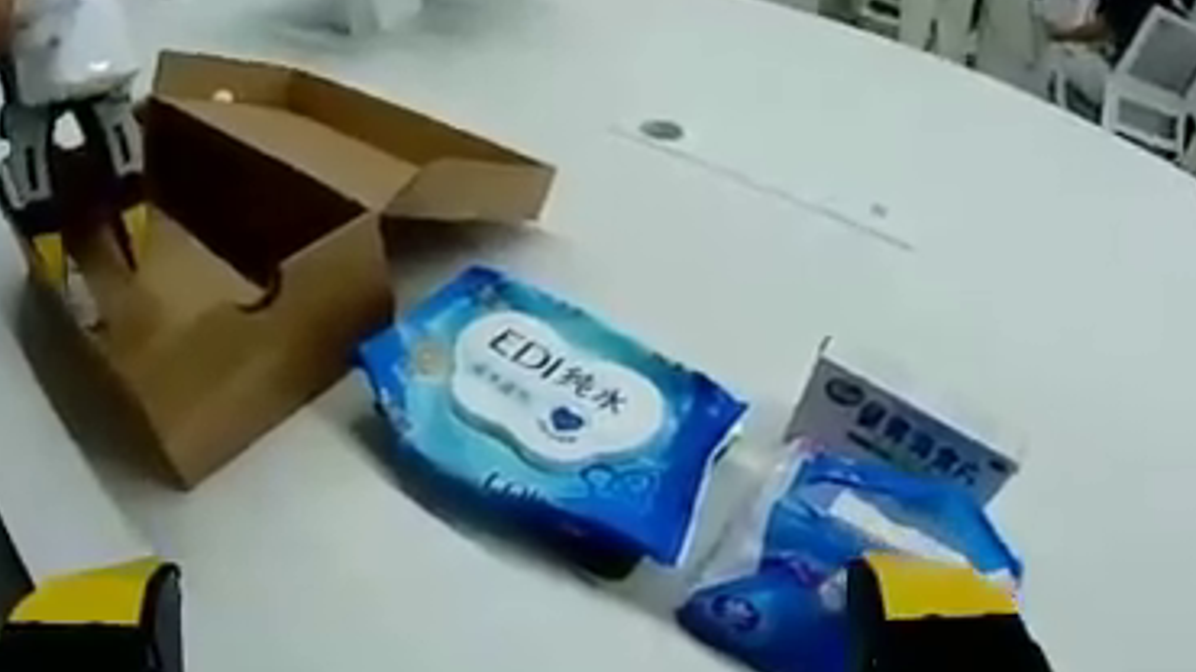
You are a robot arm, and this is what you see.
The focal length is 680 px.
Sanity check: how long is the blue wipes pack at pixel (531, 405) really? No need to be exact. Answer in a sentence.
That's around 171 mm.
